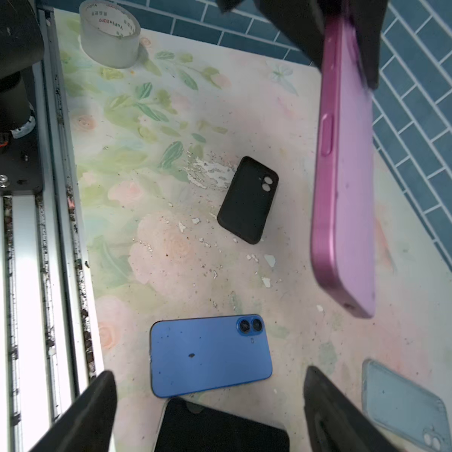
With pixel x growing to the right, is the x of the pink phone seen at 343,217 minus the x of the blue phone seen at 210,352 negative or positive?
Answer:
Positive.
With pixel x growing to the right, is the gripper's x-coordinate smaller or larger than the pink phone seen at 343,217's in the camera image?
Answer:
Smaller.
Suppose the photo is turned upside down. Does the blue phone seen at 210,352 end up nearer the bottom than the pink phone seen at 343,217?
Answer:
No.
